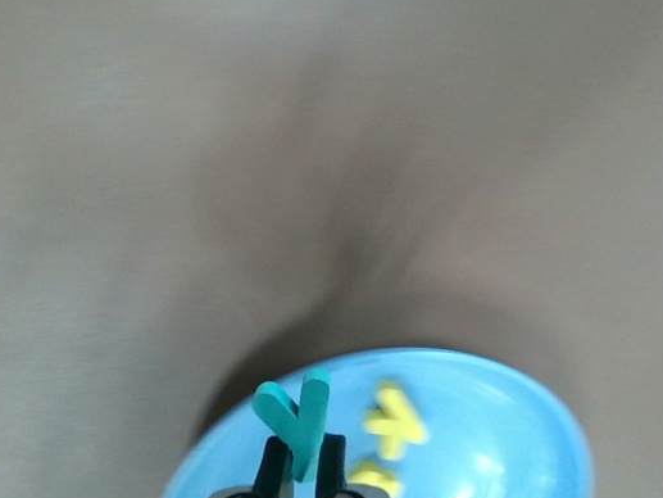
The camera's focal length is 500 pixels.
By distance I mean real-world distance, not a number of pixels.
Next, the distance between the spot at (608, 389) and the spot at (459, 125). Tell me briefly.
It's about 155 mm.

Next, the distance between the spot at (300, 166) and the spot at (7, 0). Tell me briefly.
It's about 99 mm.

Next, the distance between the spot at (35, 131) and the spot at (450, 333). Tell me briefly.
It's about 172 mm.

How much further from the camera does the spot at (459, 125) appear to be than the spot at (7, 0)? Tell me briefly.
The spot at (459, 125) is 35 mm farther back.

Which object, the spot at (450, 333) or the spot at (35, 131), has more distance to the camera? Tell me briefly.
The spot at (450, 333) is more distant.

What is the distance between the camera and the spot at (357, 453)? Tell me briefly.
I'd say 218 mm.

